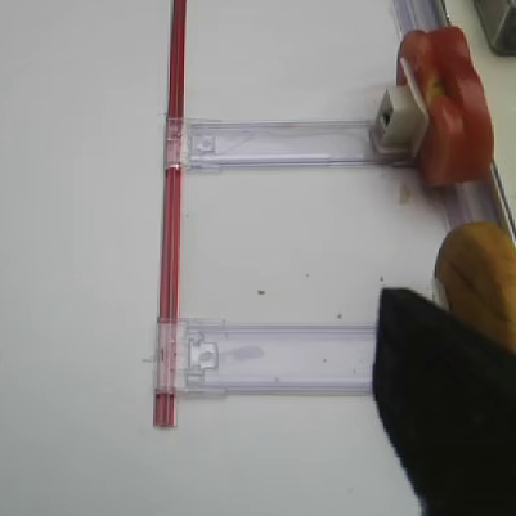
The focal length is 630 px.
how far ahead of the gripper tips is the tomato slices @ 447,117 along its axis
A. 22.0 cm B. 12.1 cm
A
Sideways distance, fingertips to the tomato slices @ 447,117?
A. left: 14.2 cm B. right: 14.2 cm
B
